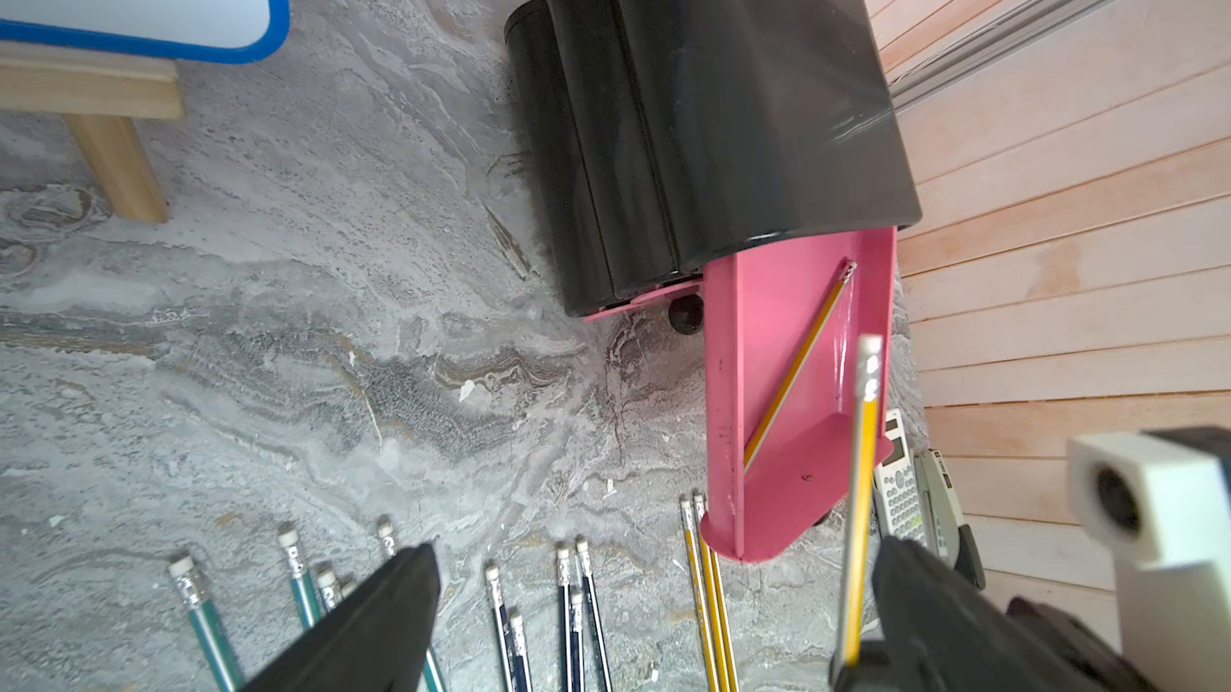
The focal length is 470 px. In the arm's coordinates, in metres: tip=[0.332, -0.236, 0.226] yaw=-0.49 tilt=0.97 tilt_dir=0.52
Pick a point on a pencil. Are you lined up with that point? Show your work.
Pencil: at (847, 266)
Going straight down, the gripper lands at: (416, 491)
Gap right in the image ≈ 0.229 m
Gap up in the image ≈ 0.134 m
Image right, in the arm's axes = (cos(yaw), sin(yaw)) = (cos(-0.49), sin(-0.49)) = (0.882, -0.471)
Image up, in the arm's axes = (-sin(yaw), cos(yaw)) = (0.471, 0.882)
Move = gap right × image right + gap up × image up = 0.229 × (0.882, -0.471) + 0.134 × (0.471, 0.882) = (0.265, 0.010) m
Goal = tip + move = (0.332, -0.236) + (0.265, 0.010) = (0.597, -0.226) m
Distance to move = √(0.265² + 0.010²) = 0.265 m
Lined up (within 0.02 m)? 0.265 ≥ 0.02, so no
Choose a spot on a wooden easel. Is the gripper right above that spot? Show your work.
Wooden easel: at (104, 89)
Going straight down, the gripper lands at: (416, 491)
Gap right in the image ≈ -0.128 m
Gap up in the image ≈ 0.123 m
Image right, in the arm's axes = (cos(yaw), sin(yaw)) = (cos(-0.49), sin(-0.49)) = (0.882, -0.471)
Image up, in the arm's axes = (-sin(yaw), cos(yaw)) = (0.471, 0.882)
Move = gap right × image right + gap up × image up = -0.128 × (0.882, -0.471) + 0.123 × (0.471, 0.882) = (-0.055, 0.169) m
Goal = tip + move = (0.332, -0.236) + (-0.055, 0.169) = (0.277, -0.067) m
Distance to move = √((-0.055)² + 0.169²) = 0.178 m
Lined up (within 0.02 m)? 0.178 ≥ 0.02, so no
